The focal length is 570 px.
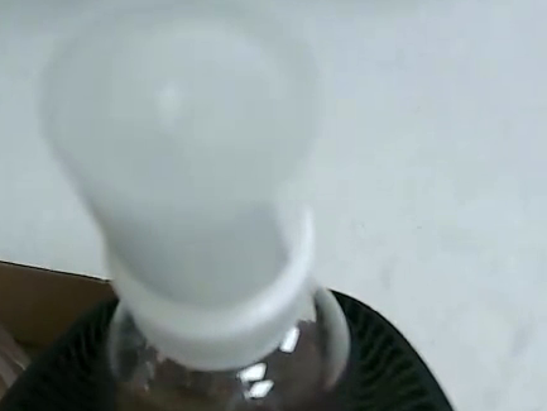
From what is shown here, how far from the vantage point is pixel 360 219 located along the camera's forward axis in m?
0.220

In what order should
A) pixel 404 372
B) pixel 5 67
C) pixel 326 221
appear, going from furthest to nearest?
pixel 5 67 > pixel 326 221 > pixel 404 372

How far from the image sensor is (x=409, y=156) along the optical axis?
9.47 inches

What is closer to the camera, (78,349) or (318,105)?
(78,349)

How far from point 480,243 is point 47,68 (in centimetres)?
21.4

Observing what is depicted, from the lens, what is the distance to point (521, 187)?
0.228 m

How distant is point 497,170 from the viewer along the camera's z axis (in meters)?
0.234

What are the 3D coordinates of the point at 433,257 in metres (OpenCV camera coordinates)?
(0.058, 0.019, 0.207)

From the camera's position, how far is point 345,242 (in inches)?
8.39

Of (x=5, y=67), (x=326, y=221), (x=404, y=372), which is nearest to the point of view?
(x=404, y=372)

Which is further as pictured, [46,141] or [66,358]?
[46,141]

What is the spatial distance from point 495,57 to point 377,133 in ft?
0.258

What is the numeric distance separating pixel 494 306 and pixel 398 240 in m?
0.040

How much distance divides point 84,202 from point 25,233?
2.6 cm

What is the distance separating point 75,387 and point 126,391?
0.036 ft

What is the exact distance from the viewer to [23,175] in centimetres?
23.9

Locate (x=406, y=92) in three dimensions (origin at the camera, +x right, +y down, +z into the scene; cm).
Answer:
(6.0, -5.1, 26.7)

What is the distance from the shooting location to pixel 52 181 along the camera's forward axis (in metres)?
0.237

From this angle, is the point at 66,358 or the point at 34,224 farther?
the point at 34,224

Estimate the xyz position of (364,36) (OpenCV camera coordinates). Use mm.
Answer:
(46, -85, 296)

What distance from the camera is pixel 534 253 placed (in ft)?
0.680

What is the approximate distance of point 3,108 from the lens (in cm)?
26.8
